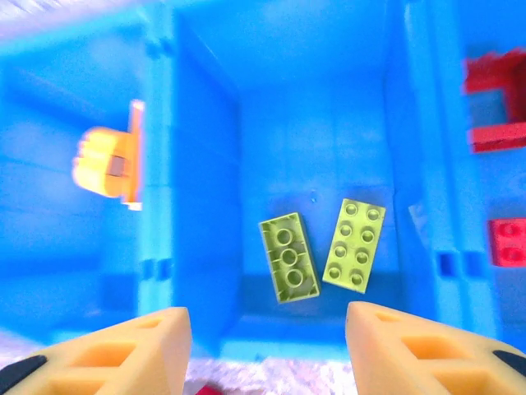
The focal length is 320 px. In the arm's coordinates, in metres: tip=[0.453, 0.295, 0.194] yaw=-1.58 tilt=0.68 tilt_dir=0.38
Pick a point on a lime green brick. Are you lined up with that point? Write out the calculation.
Lime green brick: pixel (294, 279)
Going straight down, the gripper lands at: (328, 280)
Offset right in the image ≈ -0.027 m
Offset up in the image ≈ 0.001 m
Image right, in the arm's axes = (cos(yaw), sin(yaw)) = (cos(-1.58), sin(-1.58)) = (-0.009, -1.000)
Image up, in the arm's axes = (-sin(yaw), cos(yaw)) = (1.000, -0.009)
Move = offset right × image right + offset up × image up = -0.027 × (-0.009, -1.000) + 0.001 × (1.000, -0.009) = (0.001, 0.027) m
Goal = tip + move = (0.453, 0.295) + (0.001, 0.027) = (0.454, 0.322) m
Distance to move = √(0.001² + 0.027²) = 0.027 m
Lined up (within 0.02 m)? 0.027 ≥ 0.02, so no
